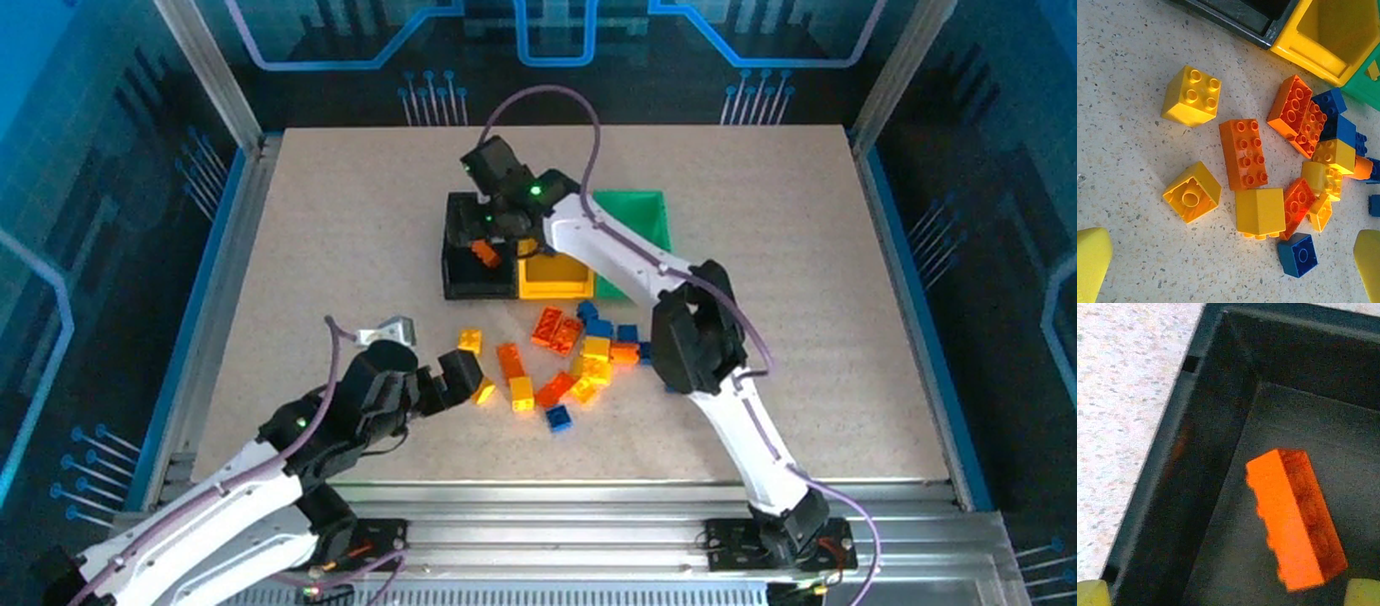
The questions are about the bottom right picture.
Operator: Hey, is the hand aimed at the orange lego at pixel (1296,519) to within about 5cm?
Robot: Yes.
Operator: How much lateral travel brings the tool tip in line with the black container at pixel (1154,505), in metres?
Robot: Left by 0.028m.
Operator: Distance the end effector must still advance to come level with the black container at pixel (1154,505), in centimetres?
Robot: 5.7cm.
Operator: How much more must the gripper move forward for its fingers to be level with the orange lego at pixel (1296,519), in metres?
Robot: 0.068m.
